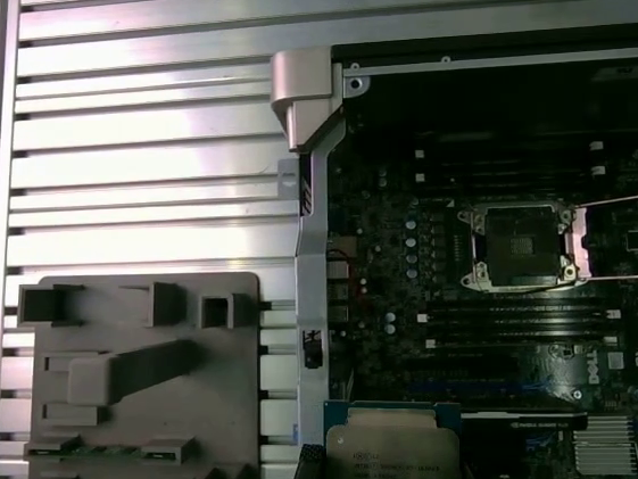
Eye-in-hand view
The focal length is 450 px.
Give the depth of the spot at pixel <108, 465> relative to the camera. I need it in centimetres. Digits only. 39.2
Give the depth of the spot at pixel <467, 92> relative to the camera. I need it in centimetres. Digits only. 27.4
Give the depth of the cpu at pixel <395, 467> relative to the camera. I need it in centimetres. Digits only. 13.5
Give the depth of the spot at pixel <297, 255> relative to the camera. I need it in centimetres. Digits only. 23.9
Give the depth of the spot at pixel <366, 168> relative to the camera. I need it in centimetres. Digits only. 38.6
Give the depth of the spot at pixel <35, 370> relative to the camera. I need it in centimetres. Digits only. 41.6
